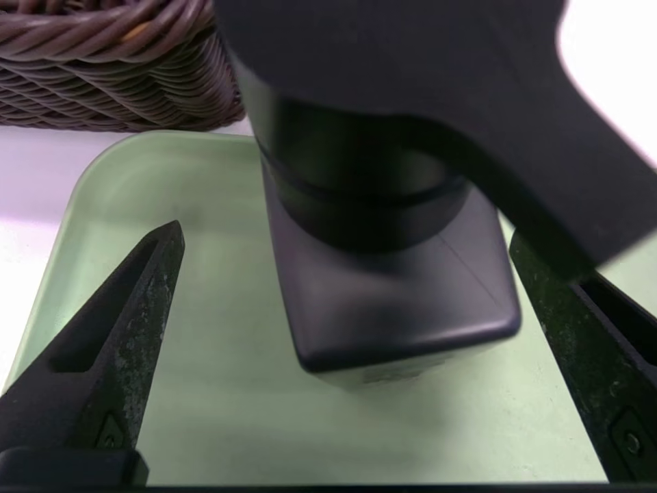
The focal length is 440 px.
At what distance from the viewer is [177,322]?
173 mm

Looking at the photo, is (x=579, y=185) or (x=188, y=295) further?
(x=188, y=295)

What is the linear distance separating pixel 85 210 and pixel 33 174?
0.044 meters

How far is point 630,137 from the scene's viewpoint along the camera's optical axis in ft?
0.623

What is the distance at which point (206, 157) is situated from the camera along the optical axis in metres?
0.195

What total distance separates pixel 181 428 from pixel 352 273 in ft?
0.413

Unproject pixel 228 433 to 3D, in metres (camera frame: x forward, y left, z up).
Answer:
(0.158, 0.036, -0.068)

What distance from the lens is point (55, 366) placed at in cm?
7.3

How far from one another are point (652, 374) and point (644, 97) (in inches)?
6.72

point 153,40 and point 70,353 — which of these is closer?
point 70,353

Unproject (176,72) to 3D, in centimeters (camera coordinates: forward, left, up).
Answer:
(13.2, 4.6, 5.3)

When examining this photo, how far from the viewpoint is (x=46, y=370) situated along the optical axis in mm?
71

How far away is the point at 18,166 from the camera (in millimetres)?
205

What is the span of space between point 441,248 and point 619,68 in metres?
0.194

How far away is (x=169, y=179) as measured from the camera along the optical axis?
19.4cm

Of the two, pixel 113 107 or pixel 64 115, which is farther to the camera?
pixel 64 115

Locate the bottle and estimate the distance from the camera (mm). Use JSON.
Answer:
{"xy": [395, 302], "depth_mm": 65}

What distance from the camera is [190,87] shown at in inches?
5.71
